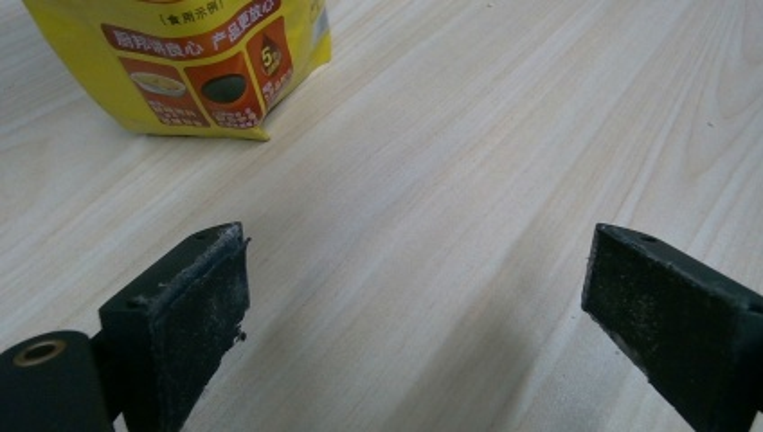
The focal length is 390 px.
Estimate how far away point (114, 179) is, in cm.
13.1
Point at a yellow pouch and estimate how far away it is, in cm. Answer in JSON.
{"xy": [186, 65], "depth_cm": 10.1}
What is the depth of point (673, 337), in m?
0.070
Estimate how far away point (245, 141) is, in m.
0.141
